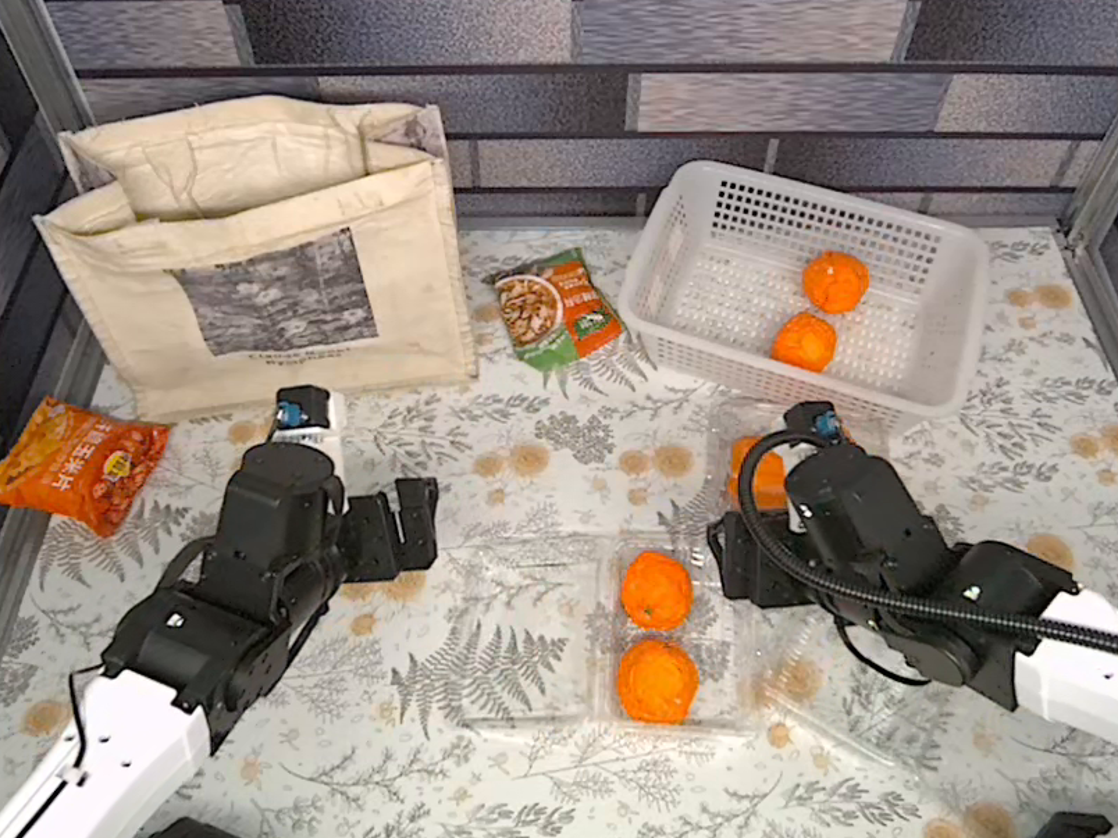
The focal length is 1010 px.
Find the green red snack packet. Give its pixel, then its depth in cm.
(565, 327), 112.6 cm
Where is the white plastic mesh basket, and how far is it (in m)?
(910, 349), 1.115 m
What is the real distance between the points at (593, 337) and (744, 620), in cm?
35.0
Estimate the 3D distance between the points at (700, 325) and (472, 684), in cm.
46.7
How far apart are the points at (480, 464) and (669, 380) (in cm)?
22.5
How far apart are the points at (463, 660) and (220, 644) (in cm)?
37.2
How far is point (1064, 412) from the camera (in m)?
1.06
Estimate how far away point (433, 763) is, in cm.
84.1
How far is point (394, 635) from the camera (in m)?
0.92
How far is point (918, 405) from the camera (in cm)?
95.3
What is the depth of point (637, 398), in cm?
107.6
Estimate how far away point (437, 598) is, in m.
0.94
